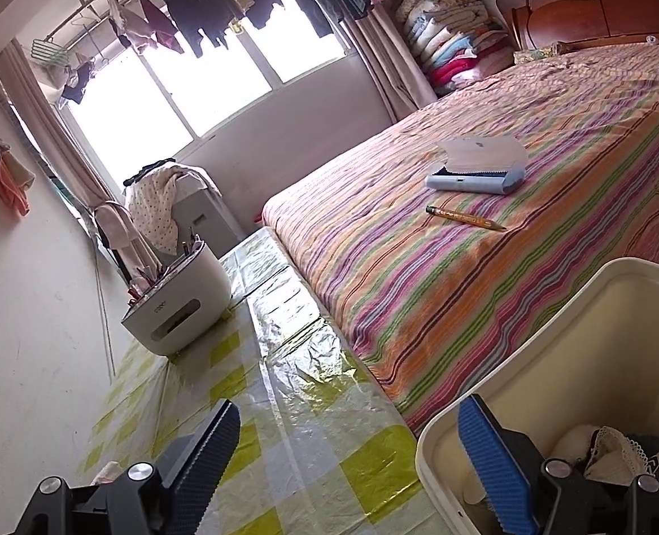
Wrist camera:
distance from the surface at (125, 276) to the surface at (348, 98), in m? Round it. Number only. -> 2.19
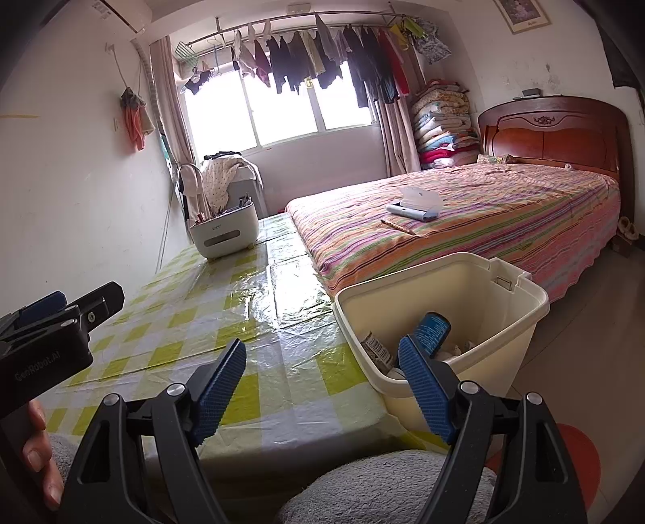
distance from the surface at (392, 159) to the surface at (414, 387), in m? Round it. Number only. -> 3.12
